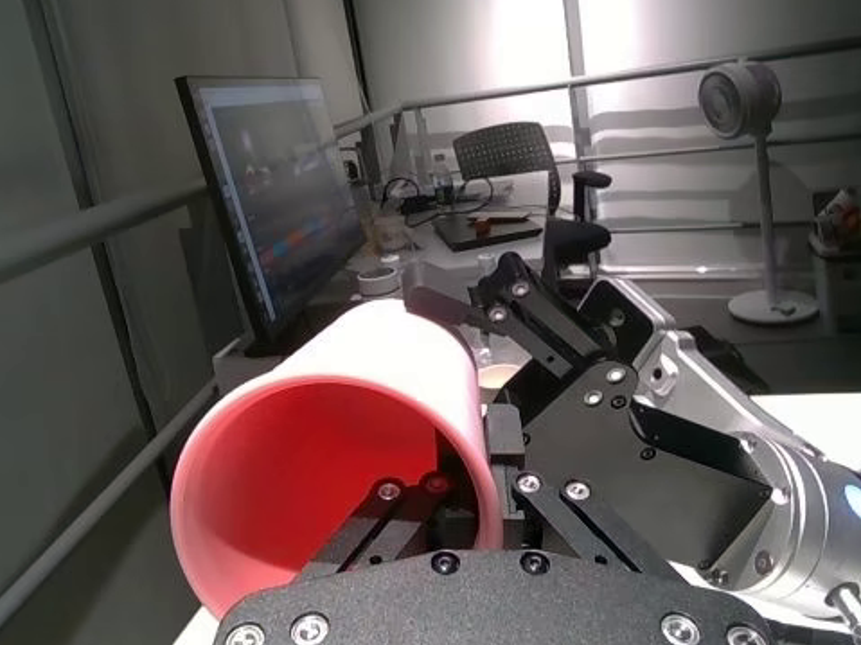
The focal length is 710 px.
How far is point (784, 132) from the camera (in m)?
2.749
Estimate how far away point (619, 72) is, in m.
2.826
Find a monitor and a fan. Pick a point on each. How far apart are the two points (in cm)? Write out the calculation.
Monitor: pixel (263, 130), depth ≈ 109.2 cm
Fan: pixel (739, 94), depth ≈ 233.5 cm
Offset across the image ≈ 130.5 cm
Depth offset = 233.5 - 109.2 = 124.3 cm
Straight-line distance = √(offset across the image² + depth offset²) = √(130.5² + 124.3²) = 180.2 cm
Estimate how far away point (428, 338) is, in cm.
18.5
